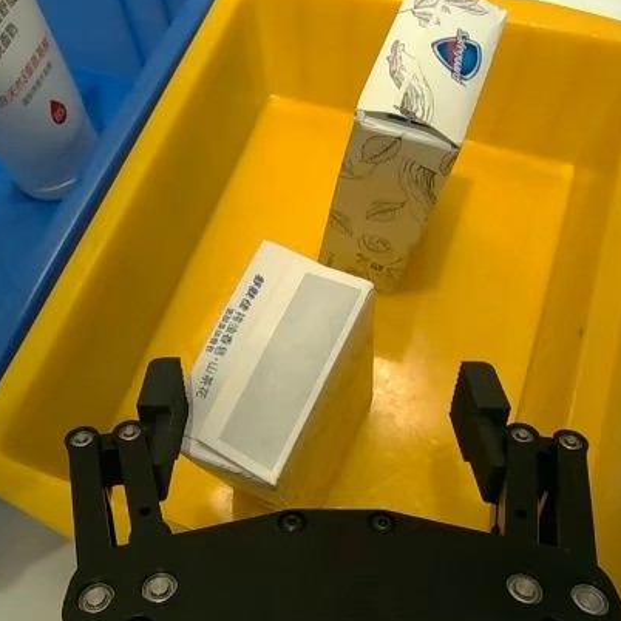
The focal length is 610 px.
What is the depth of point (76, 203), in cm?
22.1
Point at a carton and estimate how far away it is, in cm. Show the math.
Location: (425, 84)
Edges: (355, 114), (457, 155)
Size in the image = sqrt((457 - 355)^2 + (155 - 114)^2) = 110 px
True size ≈ 3.1 cm
Distance from the camera = focal length * true size / size in the image = 610 * 3.1 / 110 = 17.2 cm
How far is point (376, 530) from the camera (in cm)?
11.7
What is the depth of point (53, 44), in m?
0.250
